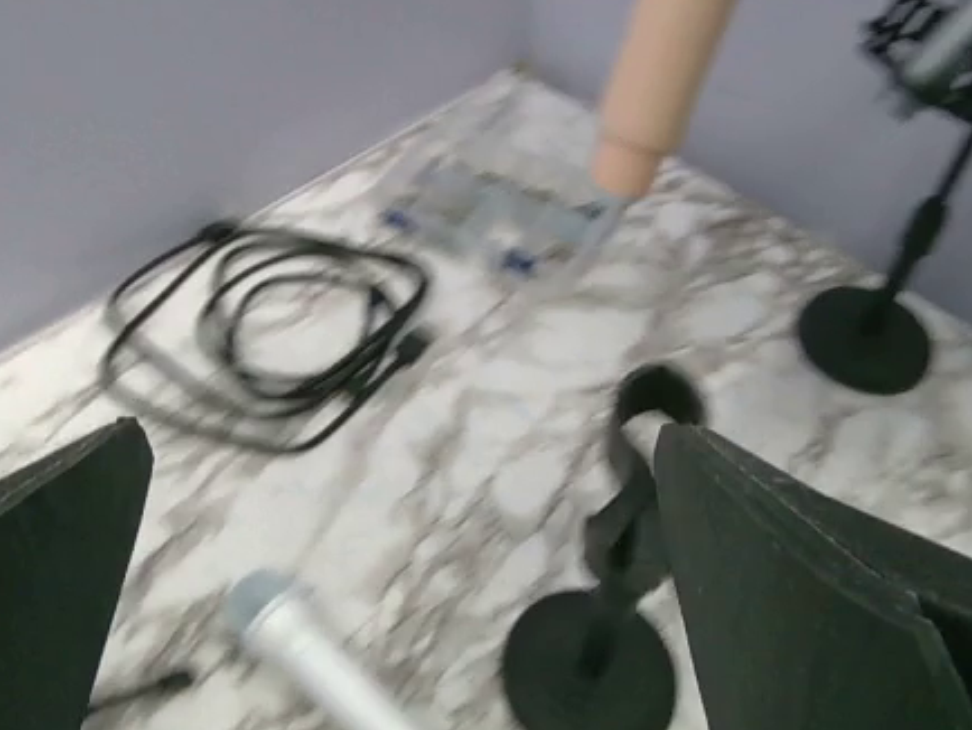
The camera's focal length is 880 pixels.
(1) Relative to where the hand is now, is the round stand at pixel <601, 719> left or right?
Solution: right
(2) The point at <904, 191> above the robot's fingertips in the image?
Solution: yes
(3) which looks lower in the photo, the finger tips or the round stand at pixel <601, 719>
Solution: the round stand at pixel <601, 719>
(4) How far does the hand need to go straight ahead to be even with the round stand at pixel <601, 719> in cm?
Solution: 7.8
